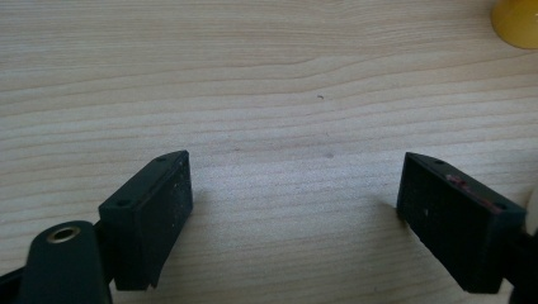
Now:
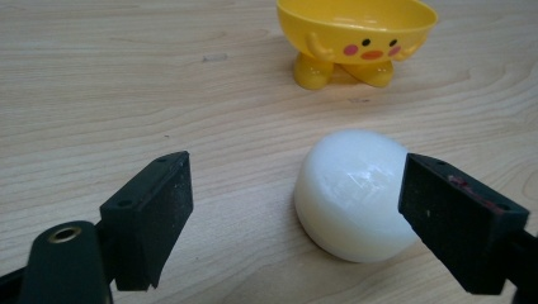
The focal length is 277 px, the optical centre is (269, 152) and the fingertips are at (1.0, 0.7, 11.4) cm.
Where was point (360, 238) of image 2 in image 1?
out of view
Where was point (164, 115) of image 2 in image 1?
[315, 67]
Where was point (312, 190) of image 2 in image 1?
out of view
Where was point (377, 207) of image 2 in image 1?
out of view
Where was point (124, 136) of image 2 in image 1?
[267, 90]
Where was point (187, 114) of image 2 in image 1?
[345, 69]
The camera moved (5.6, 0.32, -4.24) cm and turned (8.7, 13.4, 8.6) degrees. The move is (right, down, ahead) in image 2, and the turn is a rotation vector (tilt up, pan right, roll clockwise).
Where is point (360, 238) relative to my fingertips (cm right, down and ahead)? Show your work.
In image 1: out of view, so can't triangulate
Depth by eye ≈ 12.1 cm
Right of the camera = (x − centre x) × depth ÷ focal length = (360 − 269) × 12.1 ÷ 277 = 4.0 cm
Down from the camera = (y − centre y) × depth ÷ focal length = (238 − 152) × 12.1 ÷ 277 = 3.8 cm
Offset = (right, down, depth) − fingertips = (4.0, 3.8, 12.1) − (1.0, 0.7, 11.4) = (3.0, 3.1, 0.7) cm
Between the fingers? no
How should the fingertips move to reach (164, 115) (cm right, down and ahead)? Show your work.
In image 1: (315, 67)
Lens distortion: small
With the camera's turn undone = (315, 67) rotated by (-8.7, -13.4, -8.6) degrees = (240, 111)
Shift in x = 240 − 164 = 76 px
Pixels from centre = 240 − 269 = -29 px
Depth = (focal length × move right − pixels from centre × move ahead) ÷ shift = (277 × 5.6 − (-29) × (-4.24)) ÷ 76 = (1551.2 − 122.96) ÷ 76 = 1428.24 ÷ 76 = 18.8 cm
Right of the camera = (x − centre x) × depth ÷ focal length = (164 − 269) × 18.8 ÷ 277 = -7.1 cm
Down from the camera = (y − centre y) × depth ÷ focal length = (115 − 152) × 18.8 ÷ 277 = -2.5 cm
Offset = (right, down, depth) − fingertips = (-7.1, -2.5, 18.8) − (1.0, 0.7, 11.4) = (-8.1, -3.2, 7.4) cm
Between the fingers? no
